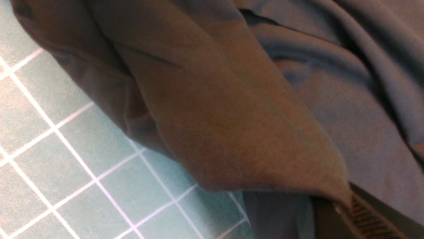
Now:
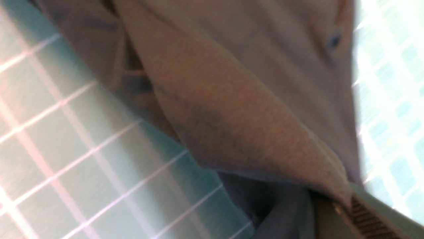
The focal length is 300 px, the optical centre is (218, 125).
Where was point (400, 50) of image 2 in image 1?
out of view
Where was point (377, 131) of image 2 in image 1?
out of view
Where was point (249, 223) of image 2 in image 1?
hidden
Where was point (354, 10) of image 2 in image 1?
out of view
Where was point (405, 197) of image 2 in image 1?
out of view
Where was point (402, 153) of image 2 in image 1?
out of view
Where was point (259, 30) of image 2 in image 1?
out of view
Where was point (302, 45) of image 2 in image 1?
out of view
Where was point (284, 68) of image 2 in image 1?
out of view
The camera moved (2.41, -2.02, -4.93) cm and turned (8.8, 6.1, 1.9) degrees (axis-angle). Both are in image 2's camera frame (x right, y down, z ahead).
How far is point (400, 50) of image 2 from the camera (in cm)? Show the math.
Same point in image 1: out of view, so can't triangulate
Depth by eye ≈ 33.3 cm
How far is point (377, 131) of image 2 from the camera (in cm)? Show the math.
Same point in image 1: out of view, so can't triangulate
Depth by eye ≈ 32.7 cm
